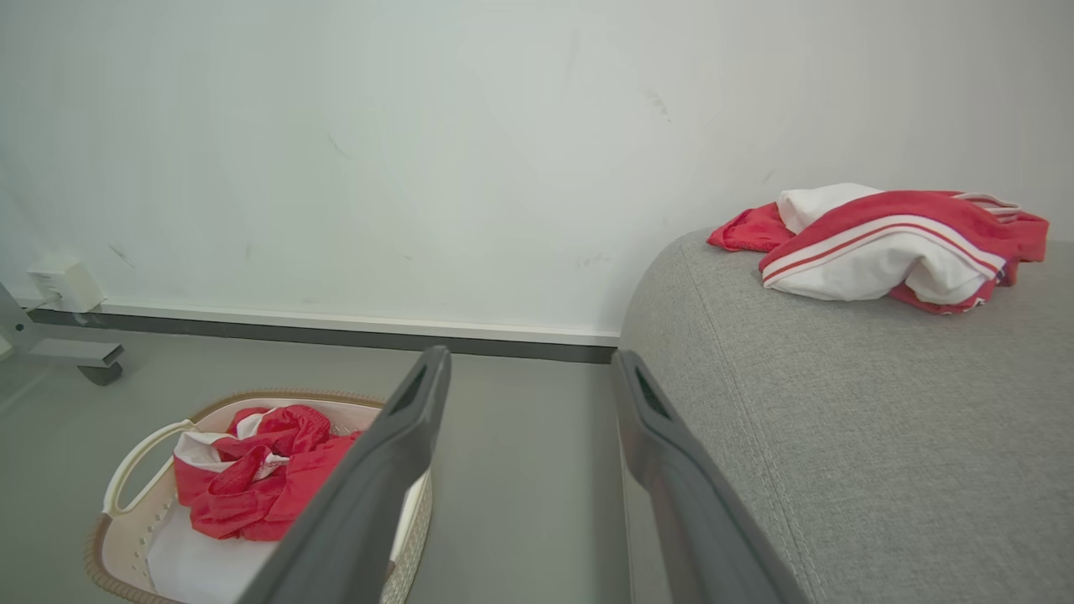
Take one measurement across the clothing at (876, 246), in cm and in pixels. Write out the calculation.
Real size ≈ 7.3 cm
Opposite edges: (871, 298), (882, 191)
Size in pixels = √((882 − 871)² + (298 − 191)²) = 108 px
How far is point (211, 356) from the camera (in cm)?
75.6
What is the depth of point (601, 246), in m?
0.609
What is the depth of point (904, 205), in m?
0.250
